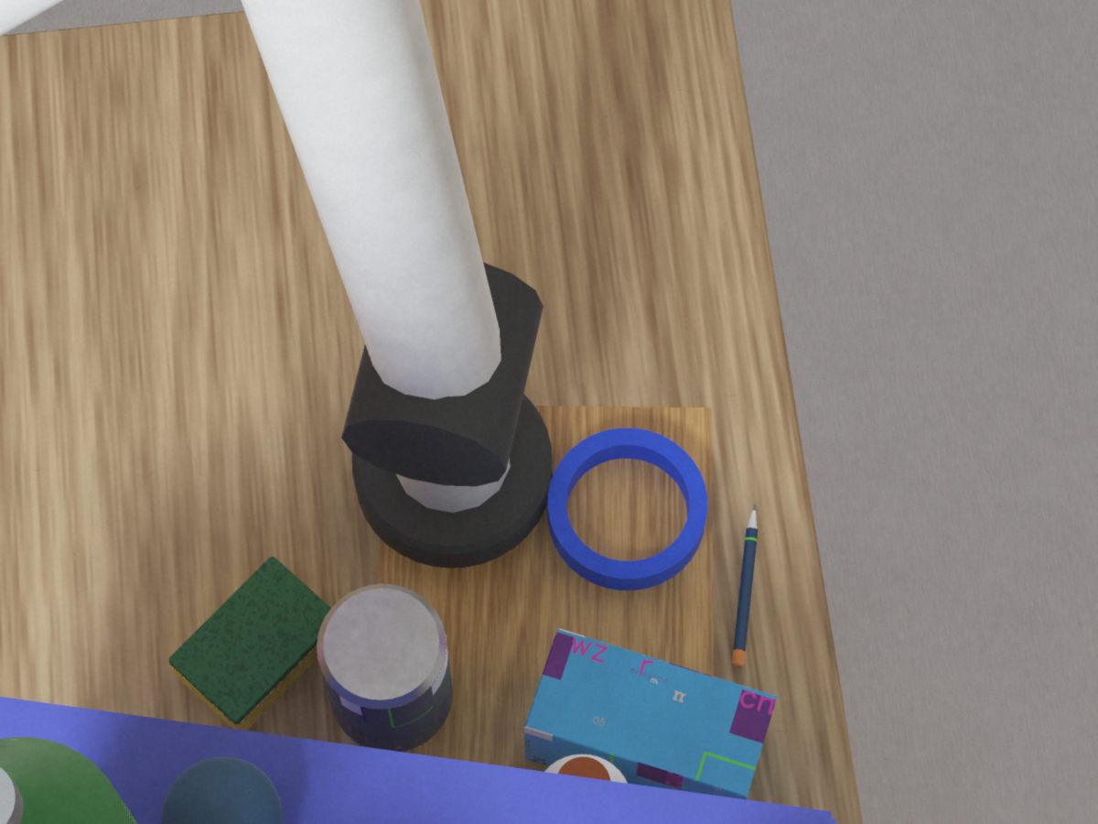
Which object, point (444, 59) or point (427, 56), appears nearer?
point (427, 56)

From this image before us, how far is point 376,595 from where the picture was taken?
1.507m

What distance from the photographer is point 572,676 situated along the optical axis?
152.5 cm

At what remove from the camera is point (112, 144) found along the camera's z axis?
173.8 centimetres

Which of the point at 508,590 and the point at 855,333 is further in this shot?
the point at 855,333

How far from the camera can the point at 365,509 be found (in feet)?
5.292

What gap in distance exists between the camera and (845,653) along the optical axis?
2.399 m

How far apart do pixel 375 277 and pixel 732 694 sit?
1.224 feet

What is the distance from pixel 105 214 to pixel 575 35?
1.101 ft

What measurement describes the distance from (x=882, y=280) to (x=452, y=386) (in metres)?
1.177

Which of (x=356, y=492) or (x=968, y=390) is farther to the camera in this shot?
(x=968, y=390)

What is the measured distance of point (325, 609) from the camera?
1.588 meters

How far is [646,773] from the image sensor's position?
4.991ft

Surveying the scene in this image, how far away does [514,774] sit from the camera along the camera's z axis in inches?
50.14

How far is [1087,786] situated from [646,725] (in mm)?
954

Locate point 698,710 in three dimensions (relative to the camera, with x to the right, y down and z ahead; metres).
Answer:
(0.086, 0.172, 1.517)

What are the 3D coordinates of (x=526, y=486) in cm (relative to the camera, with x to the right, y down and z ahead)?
(-1.4, 4.6, 161.2)
